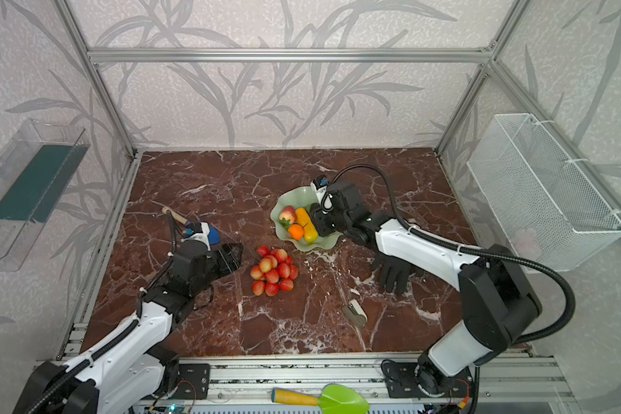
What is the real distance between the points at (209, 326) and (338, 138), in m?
0.80
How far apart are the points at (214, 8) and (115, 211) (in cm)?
71.9
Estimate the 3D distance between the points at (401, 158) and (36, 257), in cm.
117.4
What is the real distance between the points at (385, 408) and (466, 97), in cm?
94.2
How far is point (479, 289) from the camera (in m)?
0.45
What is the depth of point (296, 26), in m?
0.92
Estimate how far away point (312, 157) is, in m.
1.22
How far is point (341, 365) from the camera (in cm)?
79.2
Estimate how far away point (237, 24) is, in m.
0.92
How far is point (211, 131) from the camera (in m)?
1.21
